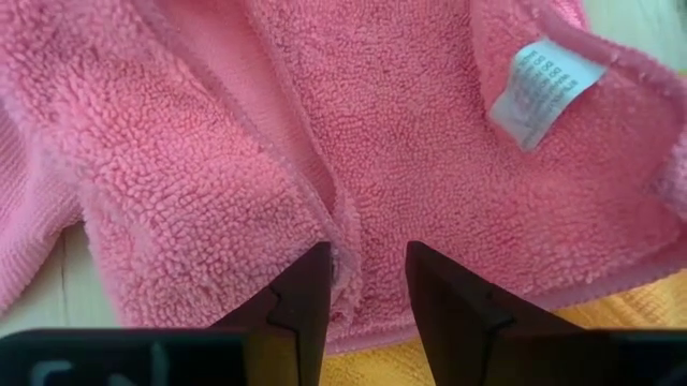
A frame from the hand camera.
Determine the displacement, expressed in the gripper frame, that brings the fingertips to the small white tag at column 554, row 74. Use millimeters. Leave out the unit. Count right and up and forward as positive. [50, 53, 7]
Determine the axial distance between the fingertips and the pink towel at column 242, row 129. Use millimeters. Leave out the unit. 15
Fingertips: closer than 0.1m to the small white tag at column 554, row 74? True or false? true
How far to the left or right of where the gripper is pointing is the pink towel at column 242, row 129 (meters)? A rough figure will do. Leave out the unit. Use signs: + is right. -0.04
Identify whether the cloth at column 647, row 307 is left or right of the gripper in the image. right
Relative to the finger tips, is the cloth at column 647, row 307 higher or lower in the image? lower
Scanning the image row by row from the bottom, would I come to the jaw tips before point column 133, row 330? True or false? false
